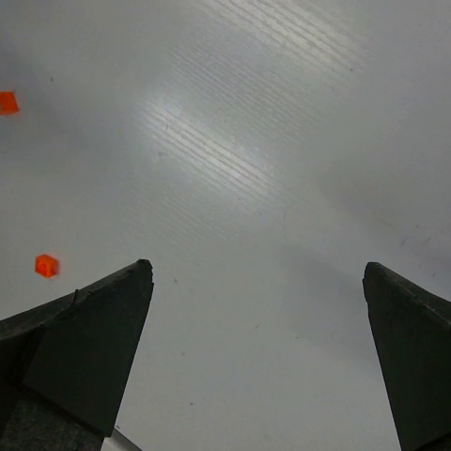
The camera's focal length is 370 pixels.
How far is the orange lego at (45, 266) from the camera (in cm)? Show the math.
Actual span: about 2.0 cm
Edges: (35, 266), (58, 266)
Span in pixels = 58 - 35 = 23 px
Depth = focal length * actual span / span in pixels = 370 * 2.0 / 23 = 32.2 cm
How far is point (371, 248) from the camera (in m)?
0.24
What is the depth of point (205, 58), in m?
0.24
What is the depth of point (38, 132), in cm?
30.2
